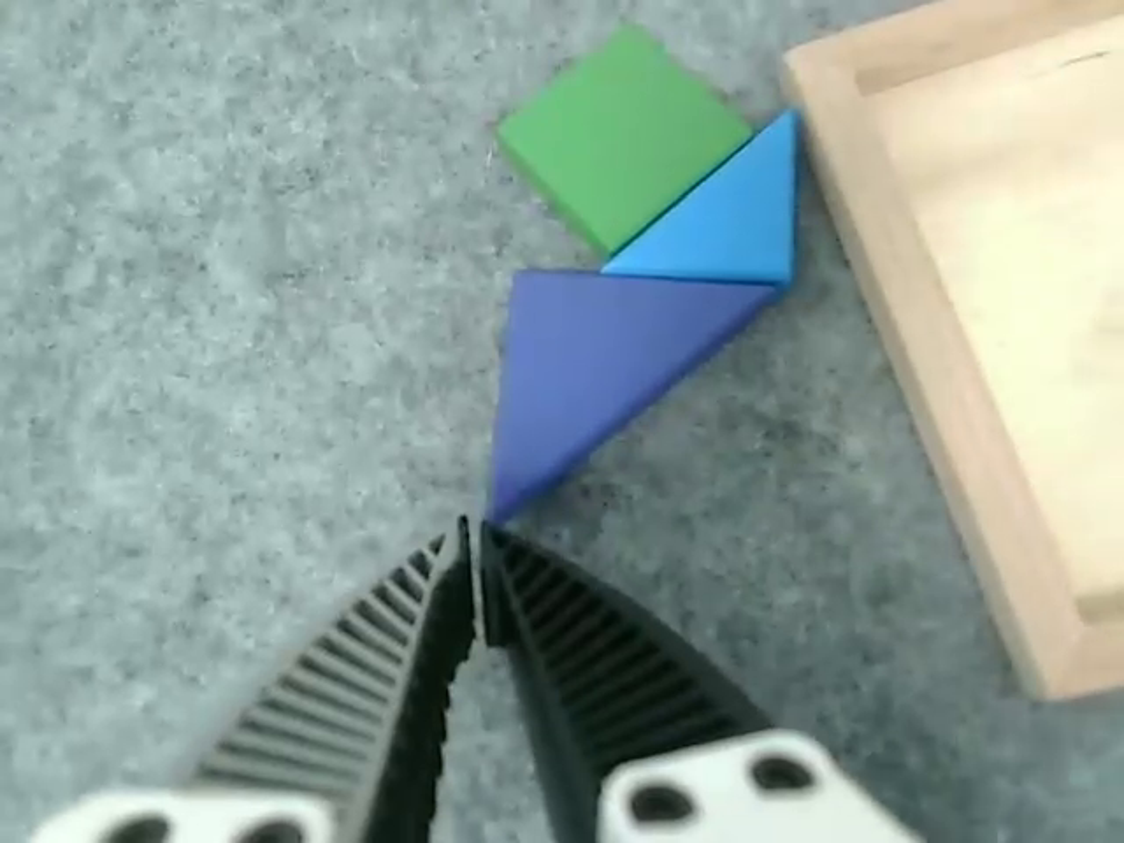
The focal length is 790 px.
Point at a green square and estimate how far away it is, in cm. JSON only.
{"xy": [626, 130], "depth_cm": 14.9}
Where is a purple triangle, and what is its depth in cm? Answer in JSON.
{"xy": [599, 343], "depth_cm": 13.9}
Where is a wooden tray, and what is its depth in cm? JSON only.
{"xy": [966, 118], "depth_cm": 14.8}
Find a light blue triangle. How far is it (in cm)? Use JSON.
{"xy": [727, 232], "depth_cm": 14.2}
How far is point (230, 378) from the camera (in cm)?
15.8
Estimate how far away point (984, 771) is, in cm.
12.6
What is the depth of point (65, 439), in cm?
15.9
